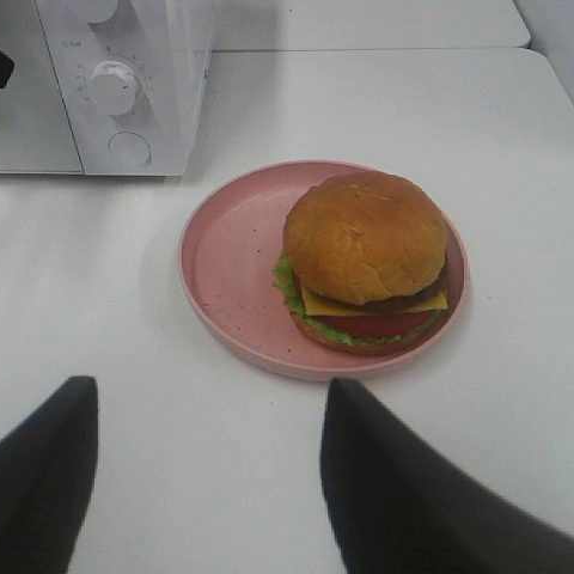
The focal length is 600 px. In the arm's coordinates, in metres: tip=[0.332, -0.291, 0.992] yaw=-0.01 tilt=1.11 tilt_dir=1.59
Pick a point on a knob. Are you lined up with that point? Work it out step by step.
Knob: at (114, 84)
Where the gripper would land if it went straight down: below the picture
Error right in the picture ≈ -0.076 m
Error up in the picture ≈ 0.342 m
Picture right, in the arm's axes = (cos(yaw), sin(yaw)) = (cos(-0.01), sin(-0.01)) = (1.000, -0.010)
Picture up, in the arm's axes = (-sin(yaw), cos(yaw)) = (0.010, 1.000)
Move = error right × picture right + error up × picture up = -0.076 × (1.000, -0.010) + 0.342 × (0.010, 1.000) = (-0.073, 0.343) m
New position = tip + move = (0.332, -0.291) + (-0.073, 0.343) = (0.259, 0.052) m
Distance to move = √((-0.073)² + 0.343²) = 0.351 m
Lined up (within 0.02 m)? 0.351 ≥ 0.02, so no
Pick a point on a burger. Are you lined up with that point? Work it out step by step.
Burger: at (359, 272)
Where the gripper would land if it went straight down: below the picture
Error right in the picture ≈ 0.078 m
Error up in the picture ≈ 0.191 m
Picture right, in the arm's axes = (cos(yaw), sin(yaw)) = (cos(-0.01), sin(-0.01)) = (1.000, -0.010)
Picture up, in the arm's axes = (-sin(yaw), cos(yaw)) = (0.010, 1.000)
Move = error right × picture right + error up × picture up = 0.078 × (1.000, -0.010) + 0.191 × (0.010, 1.000) = (0.080, 0.190) m
New position = tip + move = (0.332, -0.291) + (0.080, 0.190) = (0.412, -0.101) m
Distance to move = √(0.080² + 0.190²) = 0.206 m
Lined up (within 0.02 m)? 0.206 ≥ 0.02, so no
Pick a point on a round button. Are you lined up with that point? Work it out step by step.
Round button: at (130, 150)
Where the gripper would land if it went straight down: below the picture
Error right in the picture ≈ -0.077 m
Error up in the picture ≈ 0.359 m
Picture right, in the arm's axes = (cos(yaw), sin(yaw)) = (cos(-0.01), sin(-0.01)) = (1.000, -0.010)
Picture up, in the arm's axes = (-sin(yaw), cos(yaw)) = (0.010, 1.000)
Move = error right × picture right + error up × picture up = -0.077 × (1.000, -0.010) + 0.359 × (0.010, 1.000) = (-0.073, 0.360) m
New position = tip + move = (0.332, -0.291) + (-0.073, 0.360) = (0.259, 0.069) m
Distance to move = √((-0.073)² + 0.360²) = 0.367 m
Lined up (within 0.02 m)? 0.367 ≥ 0.02, so no
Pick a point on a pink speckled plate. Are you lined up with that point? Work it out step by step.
Pink speckled plate: at (231, 236)
Where the gripper would land if it went straight down: below the picture
Error right in the picture ≈ 0.004 m
Error up in the picture ≈ 0.290 m
Picture right, in the arm's axes = (cos(yaw), sin(yaw)) = (cos(-0.01), sin(-0.01)) = (1.000, -0.010)
Picture up, in the arm's axes = (-sin(yaw), cos(yaw)) = (0.010, 1.000)
Move = error right × picture right + error up × picture up = 0.004 × (1.000, -0.010) + 0.290 × (0.010, 1.000) = (0.007, 0.290) m
New position = tip + move = (0.332, -0.291) + (0.007, 0.290) = (0.339, -0.001) m
Distance to move = √(0.007² + 0.290²) = 0.290 m
Lined up (within 0.02 m)? 0.290 ≥ 0.02, so no
